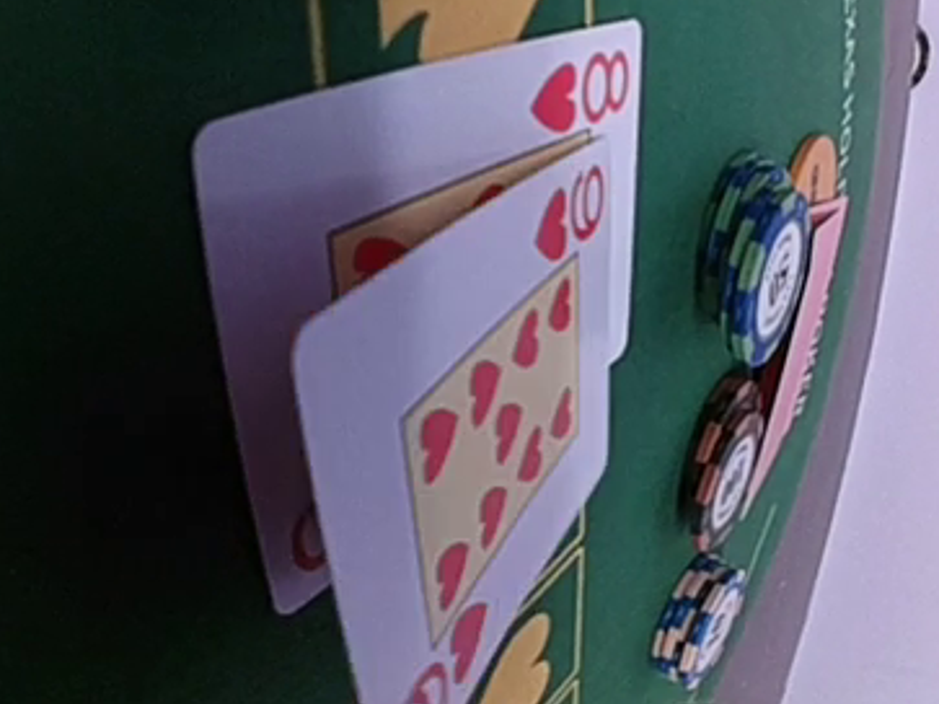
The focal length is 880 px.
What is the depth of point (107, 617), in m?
0.081
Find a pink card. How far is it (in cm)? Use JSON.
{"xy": [787, 381], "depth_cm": 26.0}
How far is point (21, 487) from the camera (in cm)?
7.0
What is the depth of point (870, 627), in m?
0.552
